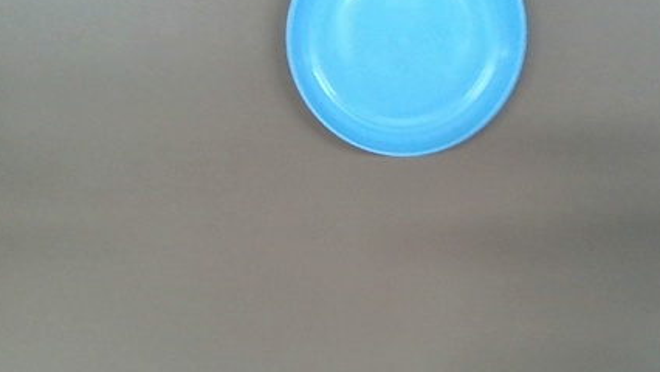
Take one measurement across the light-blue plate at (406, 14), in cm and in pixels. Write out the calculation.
Real size ≈ 20.0 cm
Edges: (287, 34), (525, 34)
Size in the image = 525 - 287 = 238 px
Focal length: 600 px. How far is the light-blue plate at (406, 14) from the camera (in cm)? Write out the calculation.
Depth = focal length × real size / size in the image = 600 × 20.0 / 238 = 50.4 cm
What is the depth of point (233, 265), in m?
0.590
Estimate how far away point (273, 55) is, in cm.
53.3
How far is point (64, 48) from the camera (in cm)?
54.3
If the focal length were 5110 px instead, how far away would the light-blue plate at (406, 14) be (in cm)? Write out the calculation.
Depth = focal length × real size / size in the image = 5110 × 20.0 / 238 = 429.4 cm
